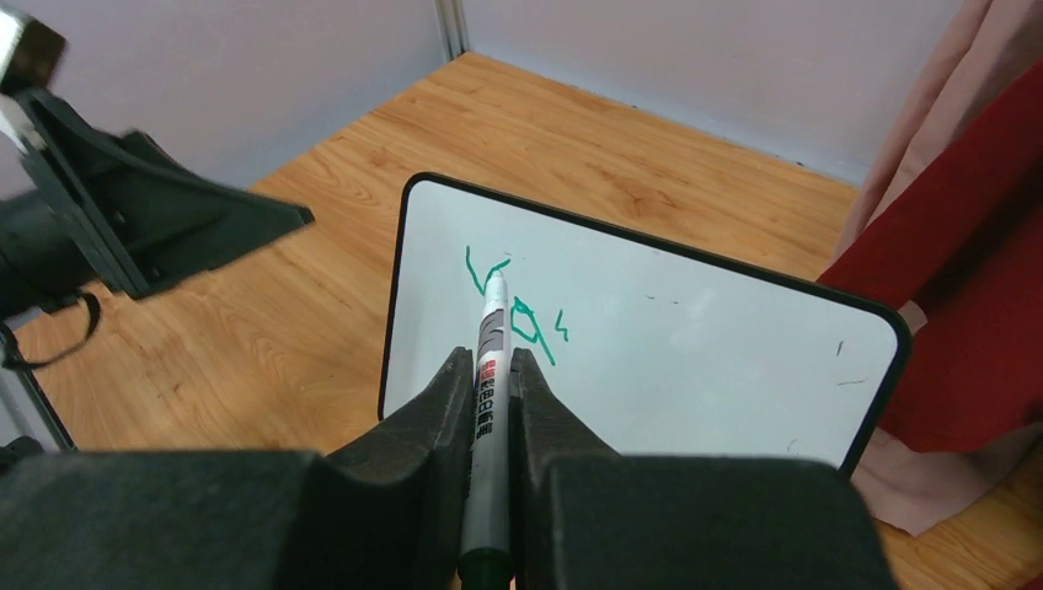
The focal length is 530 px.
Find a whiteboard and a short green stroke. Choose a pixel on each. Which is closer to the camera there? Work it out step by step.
Whiteboard: at (707, 357), depth ≈ 28.1 cm
Short green stroke: at (534, 334), depth ≈ 33.0 cm
Compare the depths: 28.1 < 33.0
Closer to the camera: whiteboard
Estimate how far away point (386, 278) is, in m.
0.557
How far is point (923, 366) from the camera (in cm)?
27.9
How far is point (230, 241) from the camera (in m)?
0.271
